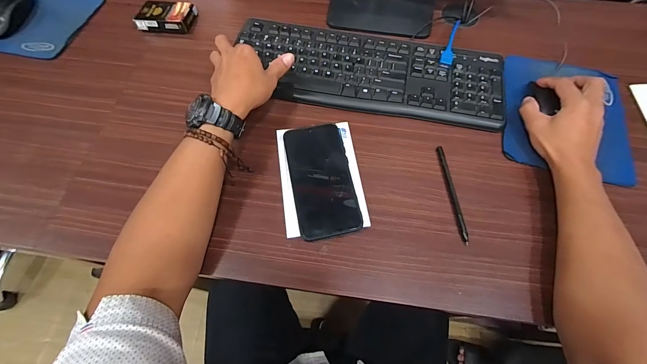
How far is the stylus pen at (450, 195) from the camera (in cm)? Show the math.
Edge pixels: (438, 146), (467, 244)
Real span across the line of sight ≈ 13.6 cm
Apparent span = sqrt((467 - 438)^2 + (244 - 146)^2) = 102 px
Focal length ≈ 290 px
Depth = focal length * real span / apparent span = 290 * 13.6 / 102 = 38.7 cm
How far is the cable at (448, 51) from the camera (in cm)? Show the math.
Edge pixels: (460, 20), (444, 65)
Real span across the line of sight ≈ 7.8 cm
Apparent span = sqrt((460 - 444)^2 + (65 - 20)^2) = 48 px
Depth = focal length * real span / apparent span = 290 * 7.8 / 48 = 47.1 cm
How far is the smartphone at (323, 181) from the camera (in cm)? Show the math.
Edge pixels: (315, 125), (329, 238)
Real span across the line of sight ≈ 15.3 cm
Apparent span = sqrt((329 - 315)^2 + (238 - 125)^2) = 114 px
Depth = focal length * real span / apparent span = 290 * 15.3 / 114 = 38.9 cm
